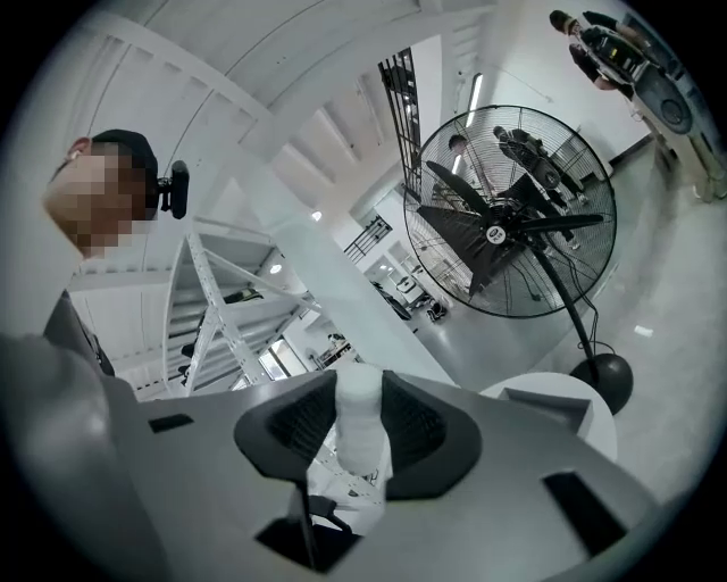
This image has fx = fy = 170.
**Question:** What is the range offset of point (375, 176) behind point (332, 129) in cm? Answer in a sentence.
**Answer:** Point (375, 176) sits 182 cm further back.

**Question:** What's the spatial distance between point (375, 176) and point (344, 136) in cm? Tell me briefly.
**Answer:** approx 183 cm

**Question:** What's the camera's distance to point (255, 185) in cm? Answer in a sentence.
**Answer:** I'd say 97 cm.

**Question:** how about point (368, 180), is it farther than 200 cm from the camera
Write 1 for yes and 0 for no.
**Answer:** 1

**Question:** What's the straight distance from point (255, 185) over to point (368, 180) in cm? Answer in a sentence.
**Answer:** It's about 593 cm.

